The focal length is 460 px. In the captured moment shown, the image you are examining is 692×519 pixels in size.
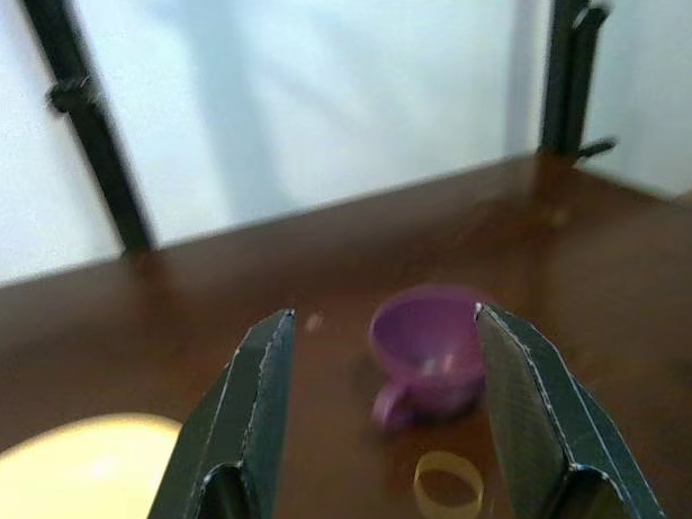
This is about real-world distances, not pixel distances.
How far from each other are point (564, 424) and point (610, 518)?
0.013 meters

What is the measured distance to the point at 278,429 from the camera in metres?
0.079

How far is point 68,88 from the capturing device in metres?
0.549

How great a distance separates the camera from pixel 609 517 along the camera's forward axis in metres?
0.063

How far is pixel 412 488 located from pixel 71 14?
624 millimetres

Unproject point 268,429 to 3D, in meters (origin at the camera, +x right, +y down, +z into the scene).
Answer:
(-0.013, 0.028, 0.075)

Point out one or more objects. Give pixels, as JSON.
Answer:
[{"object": "rubber band", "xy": [447, 486]}]

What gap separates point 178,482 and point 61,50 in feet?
2.091

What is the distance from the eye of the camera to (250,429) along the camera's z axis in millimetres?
70

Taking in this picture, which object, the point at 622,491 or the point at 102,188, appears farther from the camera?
the point at 102,188

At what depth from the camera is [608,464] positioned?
0.064m

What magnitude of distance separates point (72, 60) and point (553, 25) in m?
0.771

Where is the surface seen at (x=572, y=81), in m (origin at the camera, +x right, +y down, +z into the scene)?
(0.415, -0.326, 0.832)

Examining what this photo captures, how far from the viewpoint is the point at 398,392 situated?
288 millimetres

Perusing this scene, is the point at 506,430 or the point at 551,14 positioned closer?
the point at 506,430

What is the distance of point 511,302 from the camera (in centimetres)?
39.7

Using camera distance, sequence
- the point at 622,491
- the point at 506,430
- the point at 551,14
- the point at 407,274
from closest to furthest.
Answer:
the point at 622,491, the point at 506,430, the point at 407,274, the point at 551,14

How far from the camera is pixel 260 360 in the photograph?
80mm
